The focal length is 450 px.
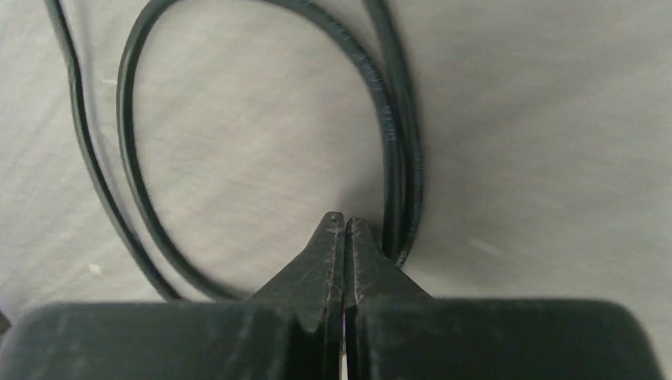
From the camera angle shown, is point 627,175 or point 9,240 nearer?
point 627,175

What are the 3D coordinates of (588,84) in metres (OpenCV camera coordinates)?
(0.060, -0.025, 0.103)

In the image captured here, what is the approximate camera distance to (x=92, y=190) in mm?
228

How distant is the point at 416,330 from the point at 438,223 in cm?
10.5

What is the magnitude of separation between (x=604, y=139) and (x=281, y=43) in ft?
0.32

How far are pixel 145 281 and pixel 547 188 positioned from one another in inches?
7.55

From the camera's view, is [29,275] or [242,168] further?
[29,275]

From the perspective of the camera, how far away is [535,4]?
10.4cm

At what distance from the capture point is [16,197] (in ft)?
0.90

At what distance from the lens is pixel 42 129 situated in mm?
235

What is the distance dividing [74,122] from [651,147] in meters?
0.23

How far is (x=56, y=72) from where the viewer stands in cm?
21.3

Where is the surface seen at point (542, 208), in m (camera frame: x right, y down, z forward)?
(0.055, 0.005, 0.118)

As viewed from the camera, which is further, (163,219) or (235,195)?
(163,219)

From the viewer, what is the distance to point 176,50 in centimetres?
16.9

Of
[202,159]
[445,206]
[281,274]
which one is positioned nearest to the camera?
[281,274]

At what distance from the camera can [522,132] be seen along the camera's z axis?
0.375ft

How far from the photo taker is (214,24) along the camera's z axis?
15.6 cm

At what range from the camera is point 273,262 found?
0.18 meters

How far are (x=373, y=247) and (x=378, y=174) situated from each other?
0.03m

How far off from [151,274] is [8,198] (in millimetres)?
128

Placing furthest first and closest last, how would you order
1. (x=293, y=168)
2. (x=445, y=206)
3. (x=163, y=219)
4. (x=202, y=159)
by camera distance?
(x=163, y=219) → (x=202, y=159) → (x=293, y=168) → (x=445, y=206)

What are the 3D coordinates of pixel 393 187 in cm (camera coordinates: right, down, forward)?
(1.8, -0.1, 13.7)
